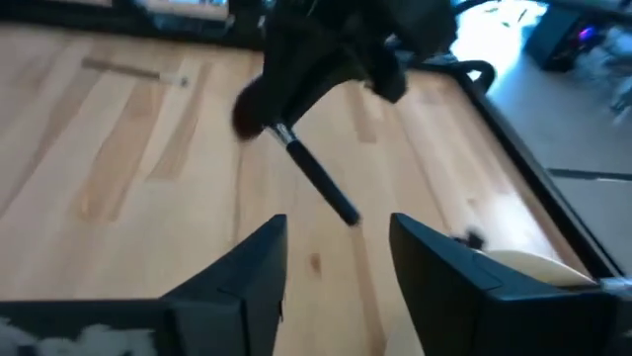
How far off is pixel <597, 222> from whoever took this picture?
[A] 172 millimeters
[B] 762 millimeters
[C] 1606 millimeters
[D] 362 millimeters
C
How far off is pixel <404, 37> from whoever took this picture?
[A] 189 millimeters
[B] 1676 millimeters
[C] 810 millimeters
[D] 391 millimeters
A
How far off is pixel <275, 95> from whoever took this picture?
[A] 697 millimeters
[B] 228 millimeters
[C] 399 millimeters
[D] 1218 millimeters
B
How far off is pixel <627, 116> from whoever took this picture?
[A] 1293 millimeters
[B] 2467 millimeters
B
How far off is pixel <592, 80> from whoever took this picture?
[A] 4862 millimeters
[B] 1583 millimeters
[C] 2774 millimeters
C
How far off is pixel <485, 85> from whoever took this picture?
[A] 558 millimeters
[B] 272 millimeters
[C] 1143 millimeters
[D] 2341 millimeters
A
